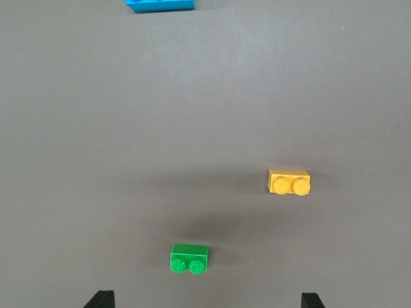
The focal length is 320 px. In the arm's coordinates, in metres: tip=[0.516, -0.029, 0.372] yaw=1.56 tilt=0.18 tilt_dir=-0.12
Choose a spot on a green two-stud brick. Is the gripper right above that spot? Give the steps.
Green two-stud brick: at (188, 260)
Spot straight below the gripper: (227, 156)
Gap right in the image ≈ -0.068 m
Gap up in the image ≈ -0.168 m
Image right, in the arm's axes = (cos(yaw), sin(yaw)) = (cos(1.56), sin(1.56)) = (0.011, 1.000)
Image up, in the arm's axes = (-sin(yaw), cos(yaw)) = (-1.000, 0.011)
Move = gap right × image right + gap up × image up = -0.068 × (0.011, 1.000) + (-0.168) × (-1.000, 0.011) = (0.167, -0.070) m
Goal = tip + move = (0.516, -0.029) + (0.167, -0.070) = (0.683, -0.099) m
Length of the move = √(0.167² + (-0.070)²) = 0.181 m
Lined up (within 0.02 m)? 0.181 ≥ 0.02, so no
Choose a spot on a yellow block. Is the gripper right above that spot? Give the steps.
Yellow block: at (290, 182)
Spot straight below the gripper: (227, 156)
Gap right in the image ≈ 0.098 m
Gap up in the image ≈ -0.033 m
Image right, in the arm's axes = (cos(yaw), sin(yaw)) = (cos(1.56), sin(1.56)) = (0.011, 1.000)
Image up, in the arm's axes = (-sin(yaw), cos(yaw)) = (-1.000, 0.011)
Move = gap right × image right + gap up × image up = 0.098 × (0.011, 1.000) + (-0.033) × (-1.000, 0.011) = (0.034, 0.098) m
Goal = tip + move = (0.516, -0.029) + (0.034, 0.098) = (0.550, 0.069) m
Length of the move = √(0.034² + 0.098²) = 0.104 m
Lined up (within 0.02 m)? 0.104 ≥ 0.02, so no
